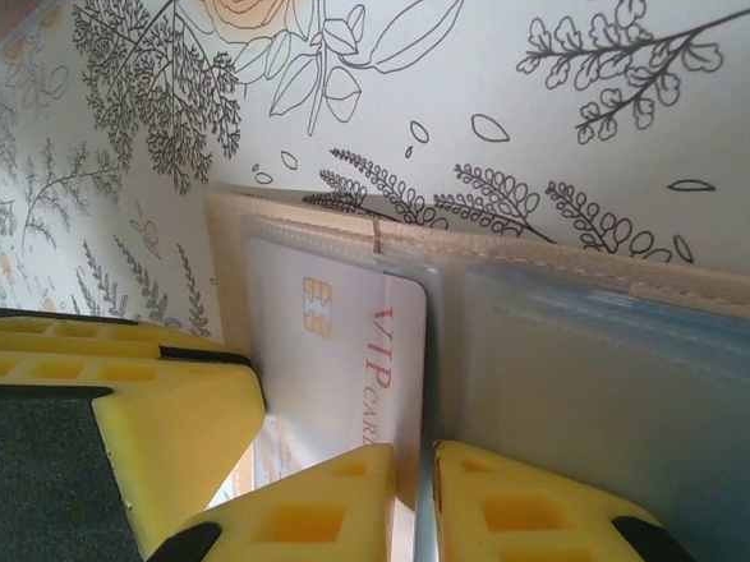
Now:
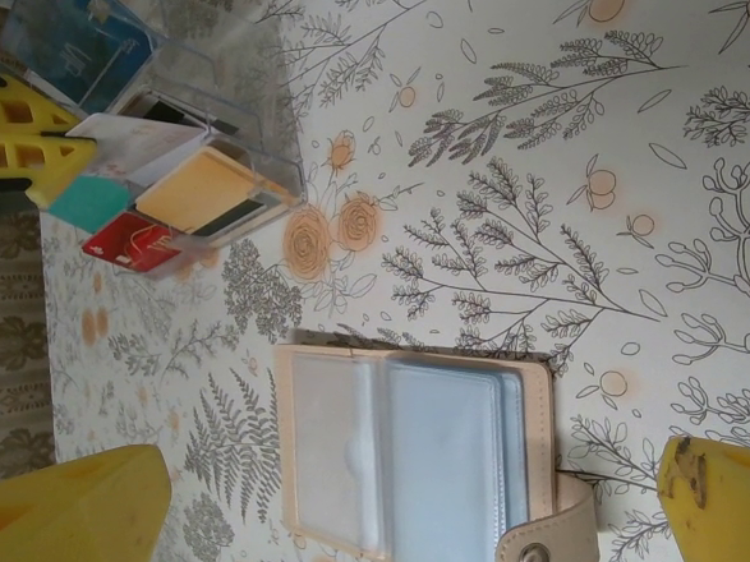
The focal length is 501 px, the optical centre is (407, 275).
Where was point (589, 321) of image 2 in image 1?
out of view
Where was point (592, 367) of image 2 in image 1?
out of view
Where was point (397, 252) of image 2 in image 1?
out of view
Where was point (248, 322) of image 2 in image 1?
[133, 145]
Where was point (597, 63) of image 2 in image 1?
out of view
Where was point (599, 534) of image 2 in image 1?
out of view
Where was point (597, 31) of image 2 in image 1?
out of view
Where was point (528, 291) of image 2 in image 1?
out of view
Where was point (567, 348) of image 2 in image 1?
out of view
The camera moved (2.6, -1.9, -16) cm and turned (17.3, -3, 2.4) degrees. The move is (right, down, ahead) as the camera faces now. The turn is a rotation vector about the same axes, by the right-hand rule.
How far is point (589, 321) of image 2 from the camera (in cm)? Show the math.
Same point in image 1: out of view, so can't triangulate
Depth by eye: about 17.6 cm
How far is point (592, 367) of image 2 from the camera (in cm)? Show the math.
Same point in image 1: out of view, so can't triangulate
Depth by eye: about 17.6 cm
